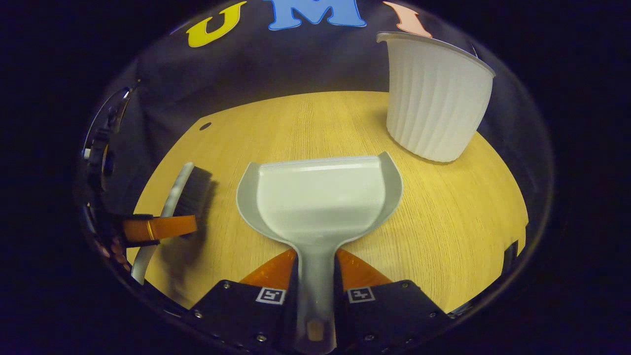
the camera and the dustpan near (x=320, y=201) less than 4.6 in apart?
No
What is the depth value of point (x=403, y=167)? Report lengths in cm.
The estimated depth of point (x=403, y=167) from the camera is 20.6 cm.
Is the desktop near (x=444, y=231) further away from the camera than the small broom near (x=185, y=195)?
No
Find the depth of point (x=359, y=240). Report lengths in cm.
From where the picture was taken, point (x=359, y=240) is about 15.5 cm away.
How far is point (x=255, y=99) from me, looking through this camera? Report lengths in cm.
Measured from the camera, point (x=255, y=99) is 45.2 cm away.
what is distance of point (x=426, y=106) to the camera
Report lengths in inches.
Relative to the camera, point (x=426, y=106) sits at a depth of 5.8 in.
